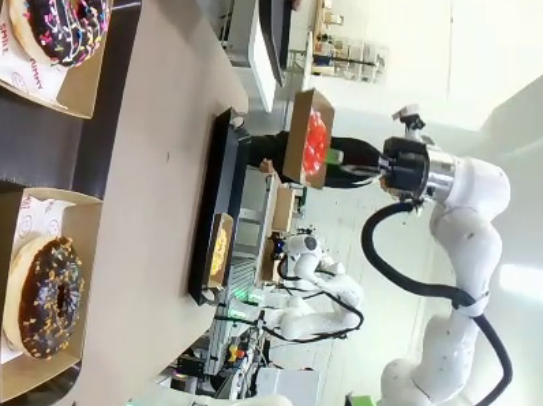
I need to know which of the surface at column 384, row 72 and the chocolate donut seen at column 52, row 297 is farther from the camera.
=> the surface at column 384, row 72
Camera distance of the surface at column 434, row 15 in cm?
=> approximately 473.3 centimetres
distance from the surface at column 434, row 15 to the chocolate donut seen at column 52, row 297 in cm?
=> approximately 519.0 centimetres
